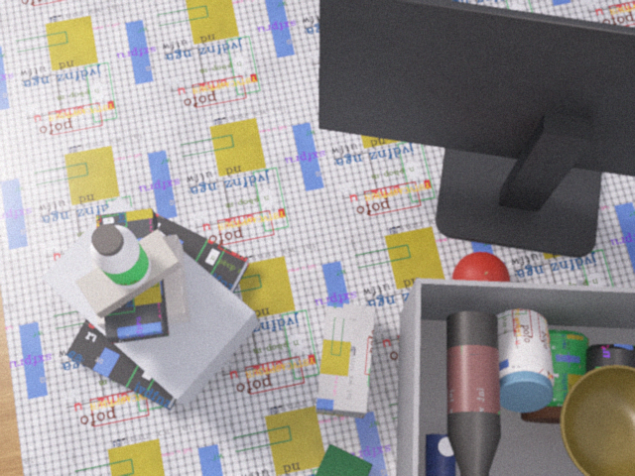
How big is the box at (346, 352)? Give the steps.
Physical span ~ 13.9 cm
Edges: (340, 416), (352, 304)
Span in pixels = sqrt((352 - 340)**2 + (416 - 304)**2) = 113 px
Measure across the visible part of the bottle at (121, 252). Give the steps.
Physical span ~ 4.7 cm
Edges: (102, 271), (136, 239)
Span in pixels = sqrt((136 - 102)**2 + (271 - 239)**2) = 47 px
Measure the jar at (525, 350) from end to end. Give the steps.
Physical span ~ 12.3 cm
Edges: (523, 308), (528, 412)
Span in pixels = sqrt((528 - 523)**2 + (412 - 308)**2) = 104 px
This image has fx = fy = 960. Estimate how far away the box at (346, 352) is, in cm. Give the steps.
Distance = focal length * physical span / span in pixels = 960 * 13.9 / 113 = 118.1 cm
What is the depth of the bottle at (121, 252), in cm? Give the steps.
Distance = focal length * physical span / span in pixels = 960 * 4.7 / 47 = 96.0 cm
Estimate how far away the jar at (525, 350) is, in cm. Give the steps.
Distance = focal length * physical span / span in pixels = 960 * 12.3 / 104 = 113.5 cm
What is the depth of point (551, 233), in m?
1.313
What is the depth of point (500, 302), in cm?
116.2
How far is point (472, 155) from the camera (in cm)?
134.3
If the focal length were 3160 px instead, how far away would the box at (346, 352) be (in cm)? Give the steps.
Distance = focal length * physical span / span in pixels = 3160 * 13.9 / 113 = 388.7 cm
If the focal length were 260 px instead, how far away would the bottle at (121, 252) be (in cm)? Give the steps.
Distance = focal length * physical span / span in pixels = 260 * 4.7 / 47 = 26.0 cm
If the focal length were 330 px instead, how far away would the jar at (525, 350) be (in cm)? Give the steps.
Distance = focal length * physical span / span in pixels = 330 * 12.3 / 104 = 39.0 cm
